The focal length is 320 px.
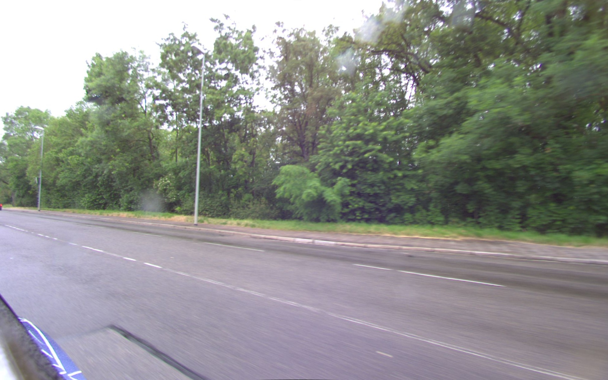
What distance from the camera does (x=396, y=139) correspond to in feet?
51.3

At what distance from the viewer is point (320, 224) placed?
15935 millimetres

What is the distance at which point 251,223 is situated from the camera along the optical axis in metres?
18.2

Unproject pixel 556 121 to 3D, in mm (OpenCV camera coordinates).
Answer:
(12250, -3134, 15029)

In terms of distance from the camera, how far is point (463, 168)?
14473 mm

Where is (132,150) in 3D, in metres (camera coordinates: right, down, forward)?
(-16.09, -3.58, 30.46)

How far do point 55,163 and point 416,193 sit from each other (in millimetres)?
43930

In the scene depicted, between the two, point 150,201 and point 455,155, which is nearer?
point 455,155

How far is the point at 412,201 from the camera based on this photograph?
15.4m

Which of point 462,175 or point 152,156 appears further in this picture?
point 152,156

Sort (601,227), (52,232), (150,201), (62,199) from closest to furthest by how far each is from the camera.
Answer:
1. (601,227)
2. (52,232)
3. (150,201)
4. (62,199)

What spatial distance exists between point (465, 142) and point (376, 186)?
4.69 m

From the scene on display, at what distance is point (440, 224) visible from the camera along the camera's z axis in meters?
15.4

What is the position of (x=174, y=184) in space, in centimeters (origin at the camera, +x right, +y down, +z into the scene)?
(-1042, -38, 2651)

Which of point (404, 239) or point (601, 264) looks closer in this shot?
point (601, 264)

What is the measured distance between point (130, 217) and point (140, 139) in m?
7.32

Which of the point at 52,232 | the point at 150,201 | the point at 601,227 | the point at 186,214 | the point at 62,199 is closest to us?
the point at 601,227

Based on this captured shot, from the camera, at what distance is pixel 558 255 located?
9264 mm

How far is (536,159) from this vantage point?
41.4 feet

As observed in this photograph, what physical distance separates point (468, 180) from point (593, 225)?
4.58 meters

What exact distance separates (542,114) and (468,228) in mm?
5772

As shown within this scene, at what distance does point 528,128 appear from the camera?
562 inches

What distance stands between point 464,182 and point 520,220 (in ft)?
10.8
